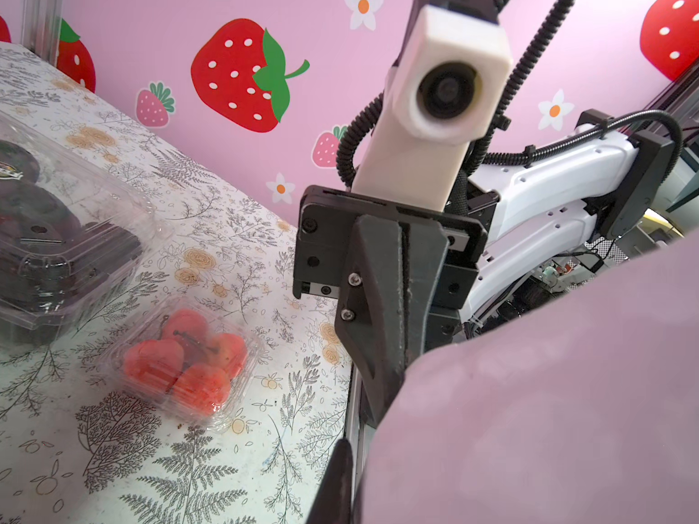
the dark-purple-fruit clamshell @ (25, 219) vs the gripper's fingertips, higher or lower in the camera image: higher
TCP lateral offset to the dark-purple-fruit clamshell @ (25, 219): 23.3 cm left
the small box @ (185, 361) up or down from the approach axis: down
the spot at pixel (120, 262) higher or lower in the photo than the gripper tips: higher
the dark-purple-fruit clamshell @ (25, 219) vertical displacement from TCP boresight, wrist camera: 2.6 cm up
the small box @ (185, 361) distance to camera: 24.5 cm
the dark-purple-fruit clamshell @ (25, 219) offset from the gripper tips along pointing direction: 14.0 cm
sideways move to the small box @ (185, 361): 14.4 cm left
